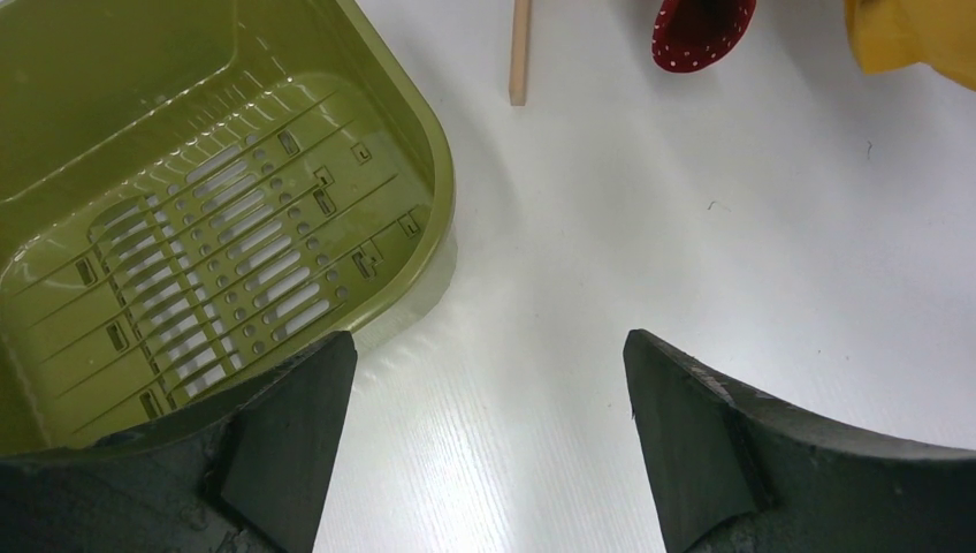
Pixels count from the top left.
Would a sideways shift to the camera's right take the gripper toward or away from the yellow coat?
Answer:
toward
If you pull the yellow coat toward the centre of the photo, on which side of it are you, right or left?
Answer:
left
